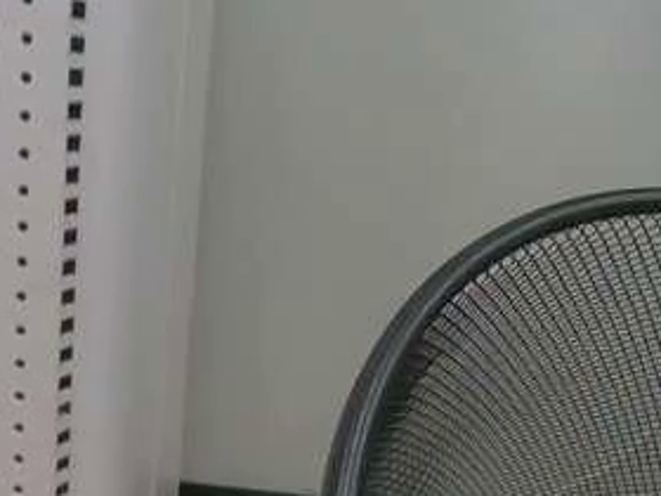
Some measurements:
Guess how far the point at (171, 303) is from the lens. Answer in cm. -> 56.3 cm
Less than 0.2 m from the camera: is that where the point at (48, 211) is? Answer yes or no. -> no
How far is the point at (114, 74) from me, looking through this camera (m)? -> 0.414 m
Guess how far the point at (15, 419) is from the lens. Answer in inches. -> 16.6 in
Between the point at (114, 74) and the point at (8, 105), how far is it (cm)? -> 4.8 cm
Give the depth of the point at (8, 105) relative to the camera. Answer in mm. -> 396 mm
